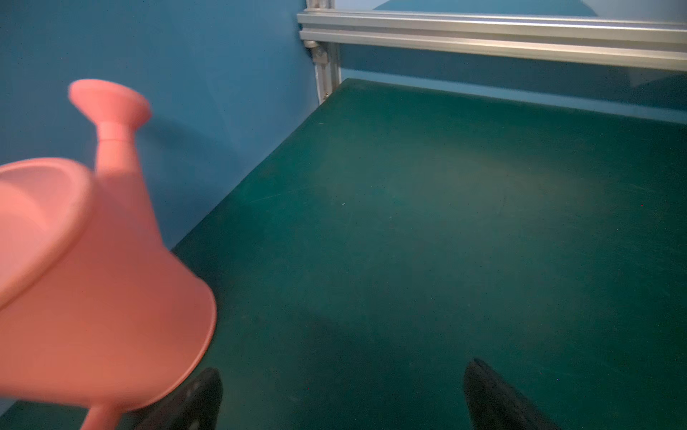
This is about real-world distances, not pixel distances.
The estimated distance from the spot at pixel (x=541, y=206) to the spot at pixel (x=334, y=329) is 218 millimetres.
From where the picture was taken, the spot at pixel (x=539, y=265) is about 190 millimetres away.
The image puts the spot at pixel (x=107, y=237) at a depth of 107 millimetres.
The camera sees the spot at pixel (x=230, y=96) at a depth of 284 millimetres.
Seen from the camera, the spot at pixel (x=617, y=158) lies at a depth of 251 millimetres.
The Euclidean distance from the spot at pixel (x=539, y=265) to the spot at pixel (x=388, y=338) measures 134 millimetres.
When the spot at pixel (x=541, y=206) and the spot at pixel (x=388, y=338) are compared by distance to the camera, the closer is the spot at pixel (x=388, y=338).
The distance from the camera to the spot at pixel (x=334, y=329) comes out to 175 millimetres.
